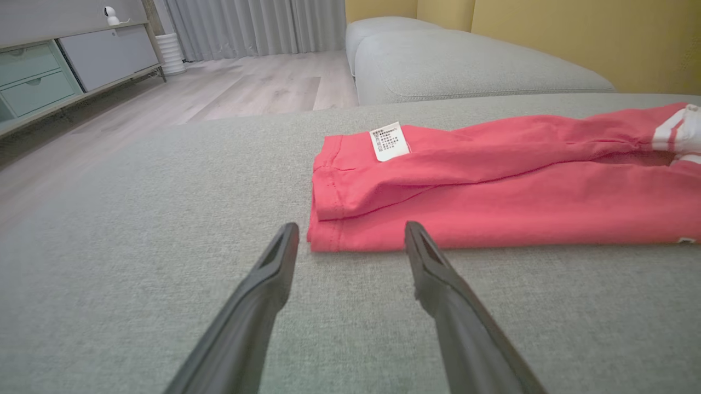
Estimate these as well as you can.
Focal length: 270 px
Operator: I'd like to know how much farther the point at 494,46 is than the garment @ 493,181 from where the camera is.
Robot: ~0.604 m
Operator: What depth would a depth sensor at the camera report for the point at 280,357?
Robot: ~0.131 m
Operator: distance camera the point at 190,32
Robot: ~3.051 m
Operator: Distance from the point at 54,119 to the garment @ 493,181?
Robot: ~2.636 m
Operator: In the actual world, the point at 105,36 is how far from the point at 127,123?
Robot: ~0.797 m
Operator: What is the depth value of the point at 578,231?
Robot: ~0.159 m
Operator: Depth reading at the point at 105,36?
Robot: ~1.744 m
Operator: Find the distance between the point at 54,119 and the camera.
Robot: ~1.683 m
